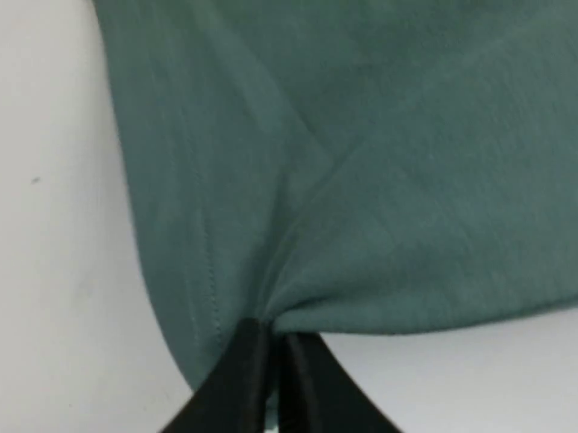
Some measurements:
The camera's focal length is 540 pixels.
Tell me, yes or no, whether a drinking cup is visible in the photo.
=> No, there is no cup
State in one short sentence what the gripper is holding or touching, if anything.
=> The gripper is pinching the edge of a green cloth.
How far from the camera would you say the surface at x=402, y=291 is in cm? No need to be exact. Return JSON.
=> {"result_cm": 17}
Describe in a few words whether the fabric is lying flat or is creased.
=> Creased and bunched up
Tell me the distance from the viewpoint to the green cloth seen at x=357, y=150. Report lengths in cm. No need to be exact. Return JSON.
=> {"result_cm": 17}
Between the surface at x=462, y=329 and the green cloth seen at x=357, y=150, what's the distance in cm? No need to be exact. Return JSON.
=> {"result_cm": 7}
In this picture, how far from the camera is the surface at x=349, y=56 in cm? No need to be exact. Return JSON.
=> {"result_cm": 17}
